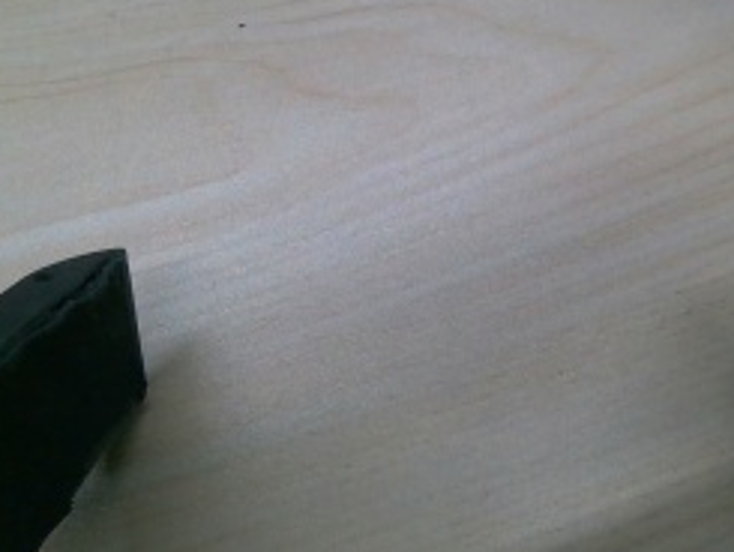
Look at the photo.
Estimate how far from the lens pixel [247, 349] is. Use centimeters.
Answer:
Its depth is about 10.0 cm.
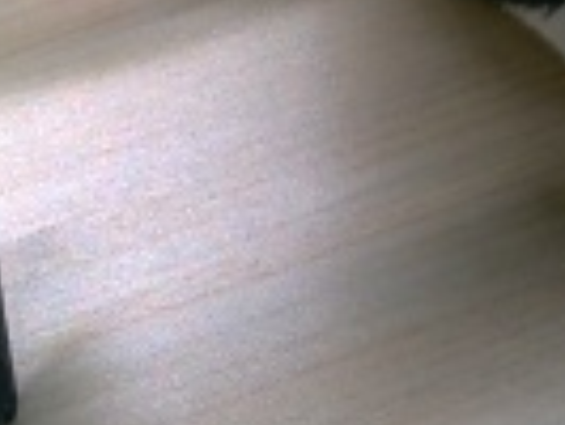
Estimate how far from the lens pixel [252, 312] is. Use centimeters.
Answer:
Its depth is about 10.2 cm.
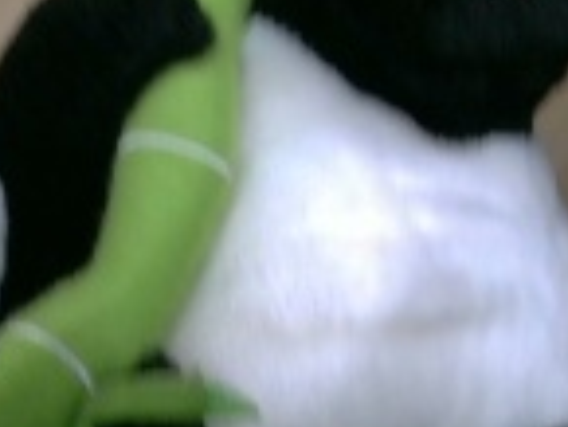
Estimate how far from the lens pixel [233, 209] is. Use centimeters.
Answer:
Its depth is about 14.4 cm.
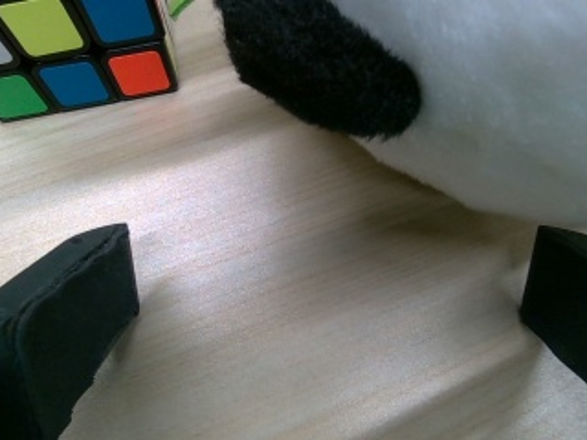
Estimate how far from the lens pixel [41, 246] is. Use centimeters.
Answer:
Its depth is about 10.4 cm.
